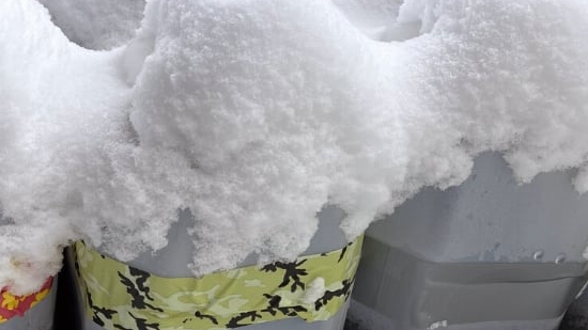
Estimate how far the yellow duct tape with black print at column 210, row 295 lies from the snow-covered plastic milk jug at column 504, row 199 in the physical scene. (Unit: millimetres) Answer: 163 mm.
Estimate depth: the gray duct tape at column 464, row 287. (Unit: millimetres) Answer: 685 mm.
